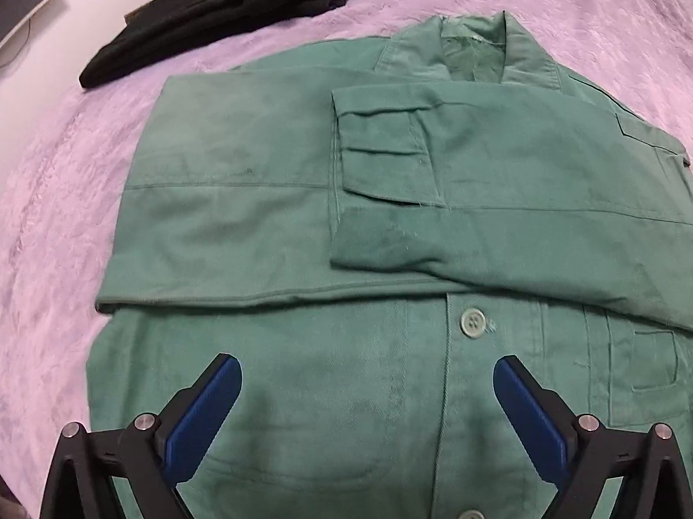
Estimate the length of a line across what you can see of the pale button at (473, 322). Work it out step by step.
True span ≈ 1.5 cm
Edges: (473, 307), (473, 338)
Apparent span = 338 − 307 = 31 px
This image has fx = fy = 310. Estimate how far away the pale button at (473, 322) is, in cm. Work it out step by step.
Depth = focal length × true span / apparent span = 310 × 1.5 / 31 = 15.0 cm
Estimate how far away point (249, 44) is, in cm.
25.3
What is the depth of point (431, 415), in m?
0.129
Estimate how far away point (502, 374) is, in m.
0.099
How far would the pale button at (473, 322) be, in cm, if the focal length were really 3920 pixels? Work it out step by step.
Depth = focal length × true span / apparent span = 3920 × 1.5 / 31 = 189.7 cm
